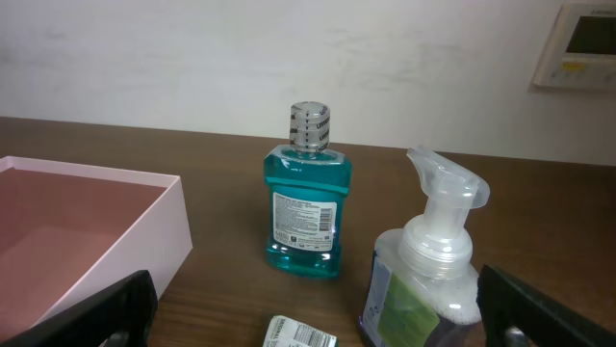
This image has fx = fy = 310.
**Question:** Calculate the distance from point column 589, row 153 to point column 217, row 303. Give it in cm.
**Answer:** Roughly 70.9cm.

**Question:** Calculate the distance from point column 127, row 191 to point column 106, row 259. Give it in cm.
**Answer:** Roughly 12.5cm.

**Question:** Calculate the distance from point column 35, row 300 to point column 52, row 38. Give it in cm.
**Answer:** Roughly 52.6cm.

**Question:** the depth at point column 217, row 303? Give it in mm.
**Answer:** Roughly 290mm from the viewpoint.

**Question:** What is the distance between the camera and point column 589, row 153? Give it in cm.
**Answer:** Approximately 58.9cm.

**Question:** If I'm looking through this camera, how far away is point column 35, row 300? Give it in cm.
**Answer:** The camera is 28.2cm from point column 35, row 300.

